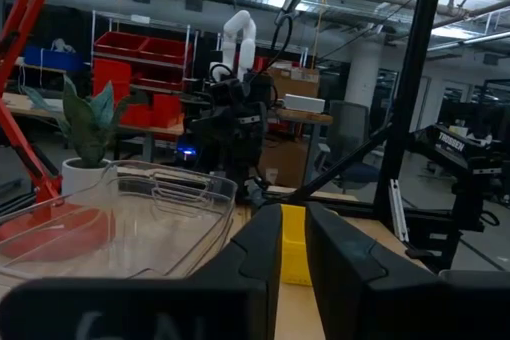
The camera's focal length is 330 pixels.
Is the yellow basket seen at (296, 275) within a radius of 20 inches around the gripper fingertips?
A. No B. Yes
B
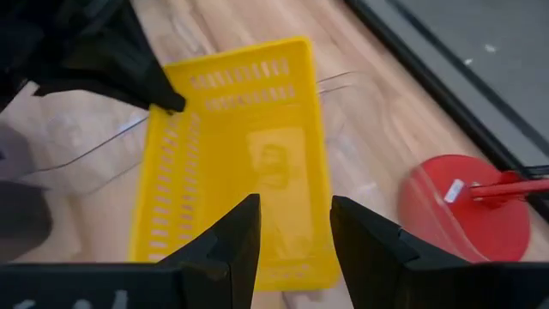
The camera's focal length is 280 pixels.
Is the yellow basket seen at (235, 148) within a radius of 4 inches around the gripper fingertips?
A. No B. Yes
A
